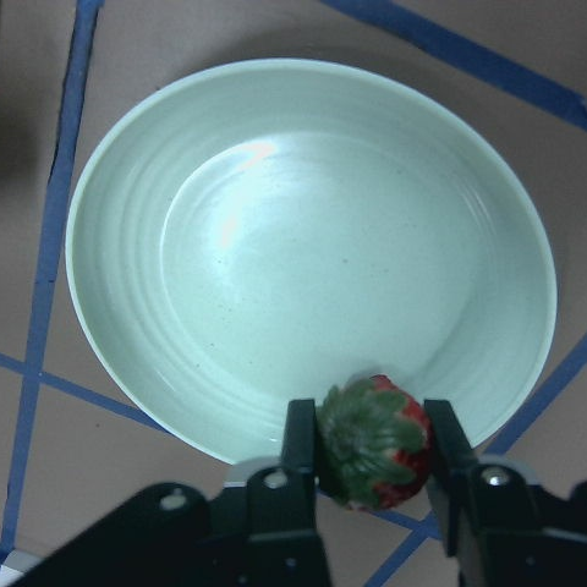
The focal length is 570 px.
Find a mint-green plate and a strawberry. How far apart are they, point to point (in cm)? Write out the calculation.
Mint-green plate: at (291, 226), depth ≈ 23.3 cm
Strawberry: at (373, 427), depth ≈ 12.6 cm
Gap across the image ≈ 6.2 cm
Depth gap = 23.3 − 12.6 = 10.7 cm
Total distance = √(gap across the image² + depth gap²) = √(6.2² + 10.7²) = 12.4 cm
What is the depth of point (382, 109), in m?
0.19
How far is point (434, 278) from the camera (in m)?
0.23
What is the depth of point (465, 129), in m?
0.19
